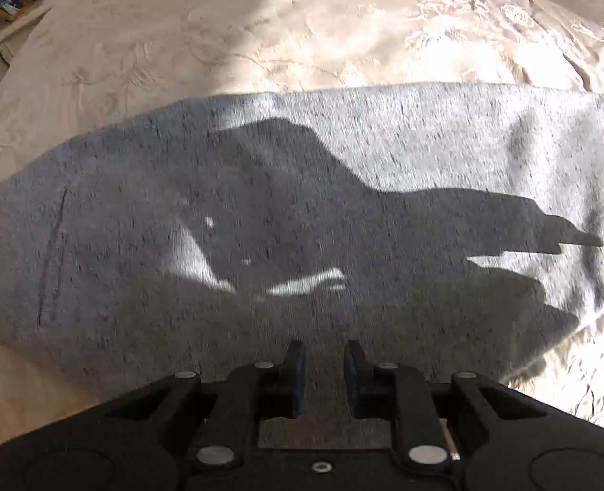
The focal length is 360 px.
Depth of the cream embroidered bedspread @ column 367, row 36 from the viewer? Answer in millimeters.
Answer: 322 mm.
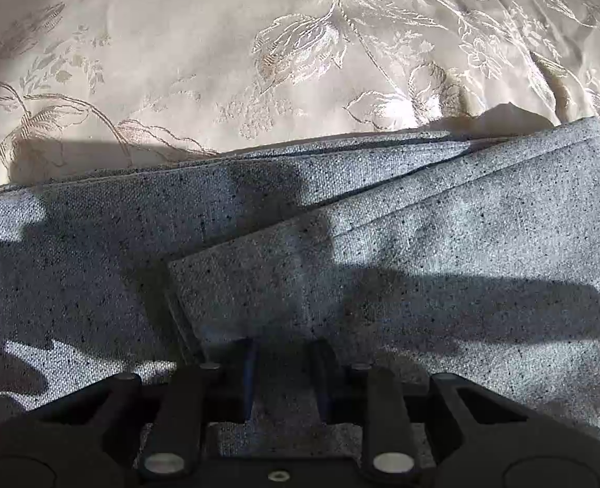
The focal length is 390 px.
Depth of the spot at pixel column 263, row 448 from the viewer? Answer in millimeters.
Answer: 134 mm.
